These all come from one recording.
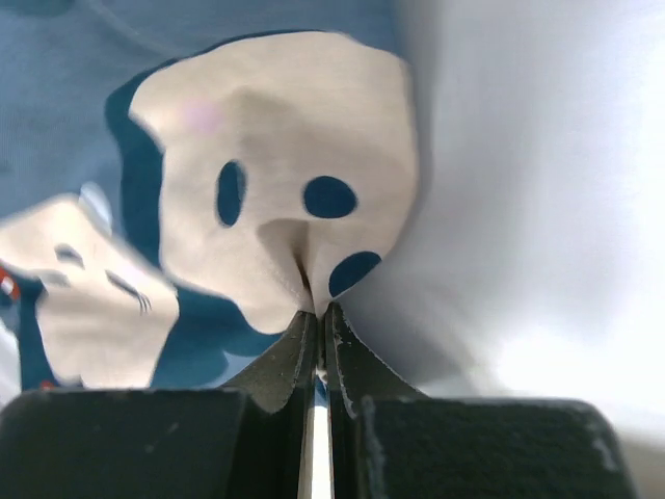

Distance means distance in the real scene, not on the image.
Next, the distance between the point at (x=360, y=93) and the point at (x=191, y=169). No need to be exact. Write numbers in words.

Six centimetres

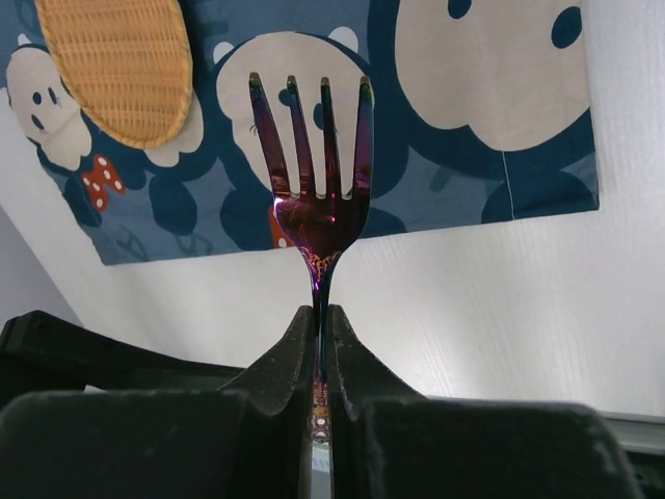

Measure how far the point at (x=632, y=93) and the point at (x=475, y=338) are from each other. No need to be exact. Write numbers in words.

Twenty centimetres

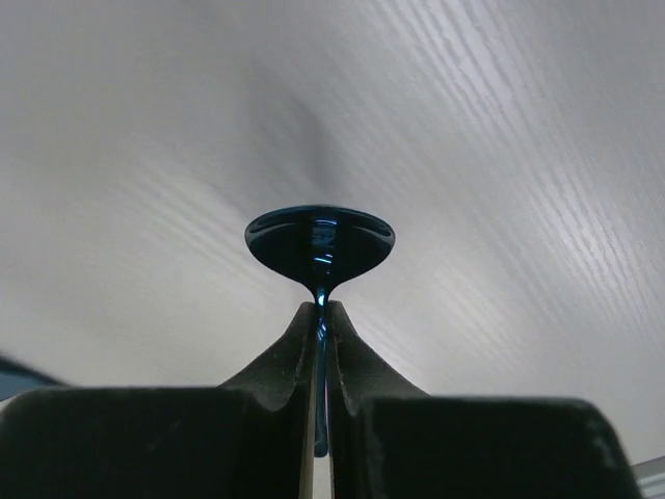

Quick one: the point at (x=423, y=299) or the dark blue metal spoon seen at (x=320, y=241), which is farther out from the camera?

The point at (x=423, y=299)

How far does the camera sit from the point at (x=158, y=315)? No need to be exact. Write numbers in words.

Eighteen centimetres

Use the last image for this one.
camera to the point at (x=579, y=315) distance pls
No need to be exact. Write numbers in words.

Twenty centimetres

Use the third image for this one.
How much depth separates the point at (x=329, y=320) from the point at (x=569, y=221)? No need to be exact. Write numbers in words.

Four centimetres

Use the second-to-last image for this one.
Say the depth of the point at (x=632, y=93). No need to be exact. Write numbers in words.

Twenty-one centimetres

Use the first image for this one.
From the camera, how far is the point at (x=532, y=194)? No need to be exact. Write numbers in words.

Ten centimetres

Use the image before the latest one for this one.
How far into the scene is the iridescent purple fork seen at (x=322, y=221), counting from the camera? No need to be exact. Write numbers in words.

Thirteen centimetres

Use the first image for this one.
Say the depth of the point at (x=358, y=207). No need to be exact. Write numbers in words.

Twelve centimetres

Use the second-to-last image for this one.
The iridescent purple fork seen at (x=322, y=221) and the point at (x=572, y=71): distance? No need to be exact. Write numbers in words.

Eighteen centimetres

